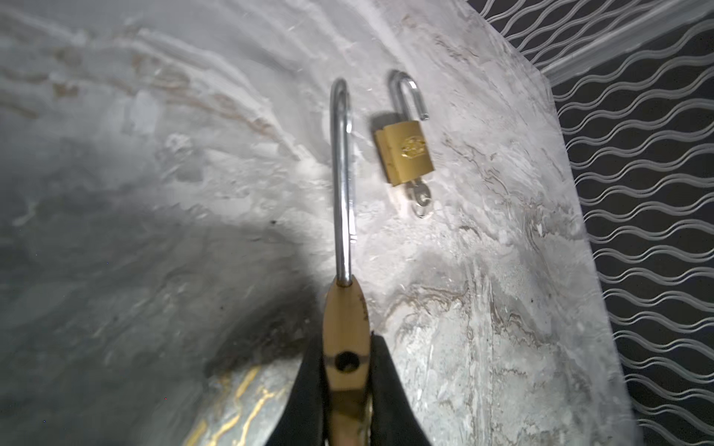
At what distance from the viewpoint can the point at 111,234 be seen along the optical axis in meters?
0.089

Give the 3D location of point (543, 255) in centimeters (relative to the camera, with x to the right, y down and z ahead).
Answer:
(27.4, 6.2, 35.4)

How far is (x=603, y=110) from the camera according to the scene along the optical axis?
561mm

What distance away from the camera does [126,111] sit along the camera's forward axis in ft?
0.320

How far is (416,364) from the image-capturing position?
16.8 cm

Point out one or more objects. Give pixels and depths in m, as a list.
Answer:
- key (421,197): 0.203 m
- small padlock (404,152): 0.174 m

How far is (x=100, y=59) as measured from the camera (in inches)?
3.75

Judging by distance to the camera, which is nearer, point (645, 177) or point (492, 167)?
point (492, 167)

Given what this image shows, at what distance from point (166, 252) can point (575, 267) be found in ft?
1.950

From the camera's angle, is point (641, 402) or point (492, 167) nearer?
point (492, 167)

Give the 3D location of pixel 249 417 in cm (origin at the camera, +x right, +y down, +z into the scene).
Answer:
(-4.2, 8.2, 10.4)

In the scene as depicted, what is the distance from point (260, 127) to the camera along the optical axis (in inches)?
5.13

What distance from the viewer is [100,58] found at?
0.313ft

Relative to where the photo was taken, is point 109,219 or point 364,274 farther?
point 364,274

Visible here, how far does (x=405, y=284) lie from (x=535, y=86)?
54.6cm

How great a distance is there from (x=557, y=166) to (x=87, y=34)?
0.650 m

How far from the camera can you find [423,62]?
0.245 metres

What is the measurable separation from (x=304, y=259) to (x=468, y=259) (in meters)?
0.168
